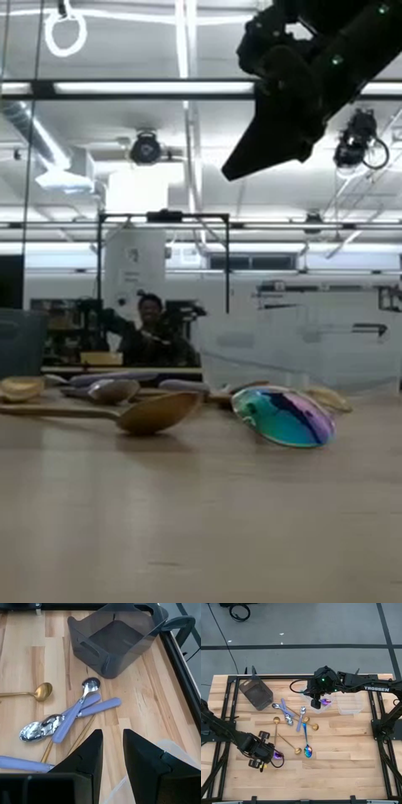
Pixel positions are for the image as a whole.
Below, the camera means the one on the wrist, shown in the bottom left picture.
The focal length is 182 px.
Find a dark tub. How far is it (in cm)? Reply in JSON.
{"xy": [113, 636], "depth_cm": 45.4}
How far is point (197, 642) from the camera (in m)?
1.688
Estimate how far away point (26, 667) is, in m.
0.385
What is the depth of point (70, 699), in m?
0.359
